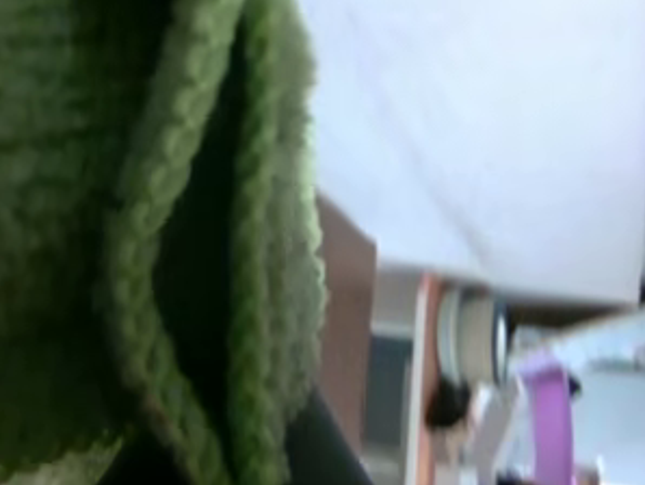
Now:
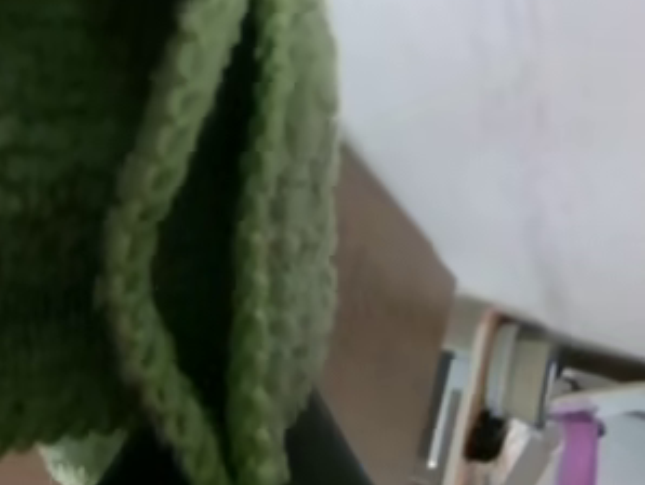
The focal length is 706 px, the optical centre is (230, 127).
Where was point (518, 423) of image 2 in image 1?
[482, 388]
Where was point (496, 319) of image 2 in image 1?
[437, 286]
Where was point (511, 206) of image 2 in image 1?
[385, 147]
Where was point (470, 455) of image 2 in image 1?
[431, 425]
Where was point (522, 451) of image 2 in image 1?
[485, 412]
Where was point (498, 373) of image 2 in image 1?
[447, 339]
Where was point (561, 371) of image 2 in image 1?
[513, 329]
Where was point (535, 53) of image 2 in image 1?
out of view
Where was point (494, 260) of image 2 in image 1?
[403, 217]
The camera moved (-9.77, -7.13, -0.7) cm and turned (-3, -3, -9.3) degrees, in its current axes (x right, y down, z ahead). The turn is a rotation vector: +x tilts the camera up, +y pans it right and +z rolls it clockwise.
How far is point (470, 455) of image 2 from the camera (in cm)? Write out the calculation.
Match in image 1: (431, 425)
Lens distortion: small
With the camera's turn undone = (431, 425) rotated by (3, 3, 9.3) degrees = (419, 417)
Parallax in x = 419 - 470 = -51 px
Pixels from centre = 419 - 230 = 189 px
Depth = (focal length · move right - pixels from centre · move ahead) / parallax = (706 · (-9.77) - 189 · (-0.7)) / (-51) = (-6897.62 - (-132.3)) / (-51) = -6765.32 / (-51) = 132.7 cm
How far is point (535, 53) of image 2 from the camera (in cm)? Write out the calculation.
Match in image 1: out of view, so can't triangulate
Estimated depth ≈ 44.7 cm
